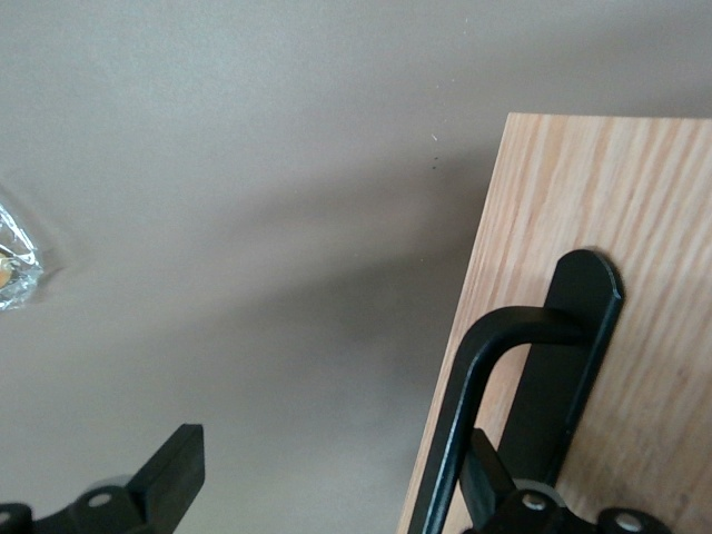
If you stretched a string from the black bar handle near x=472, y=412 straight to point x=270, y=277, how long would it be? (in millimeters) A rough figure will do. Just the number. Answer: 267
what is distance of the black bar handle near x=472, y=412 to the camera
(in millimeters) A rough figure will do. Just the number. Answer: 128
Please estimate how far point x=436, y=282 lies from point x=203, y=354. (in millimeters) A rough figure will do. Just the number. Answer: 220
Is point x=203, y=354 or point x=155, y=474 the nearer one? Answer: point x=155, y=474
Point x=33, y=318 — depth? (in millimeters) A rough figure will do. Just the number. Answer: 349
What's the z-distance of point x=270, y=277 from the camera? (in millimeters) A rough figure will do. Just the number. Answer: 369
